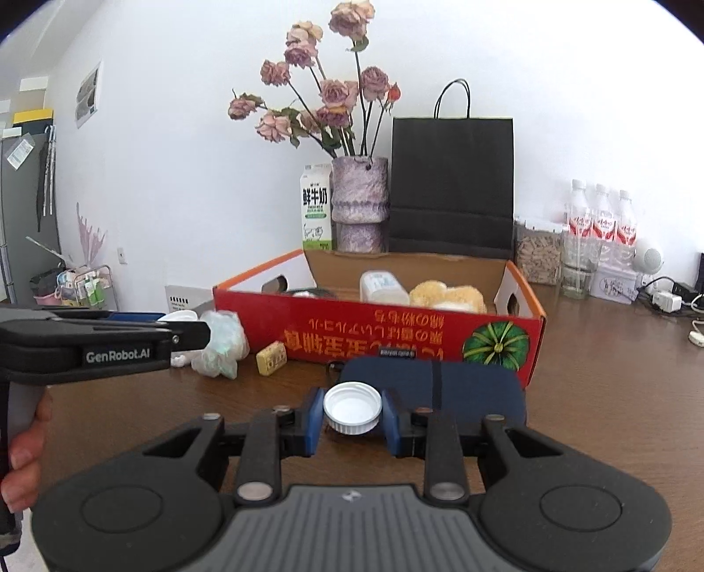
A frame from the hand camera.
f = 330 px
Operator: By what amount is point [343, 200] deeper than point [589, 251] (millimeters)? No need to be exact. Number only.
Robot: 186
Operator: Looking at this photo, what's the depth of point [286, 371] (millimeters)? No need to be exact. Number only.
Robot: 310
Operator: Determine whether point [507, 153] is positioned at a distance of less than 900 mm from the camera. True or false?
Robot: true
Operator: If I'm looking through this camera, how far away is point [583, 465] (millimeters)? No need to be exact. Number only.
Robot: 55
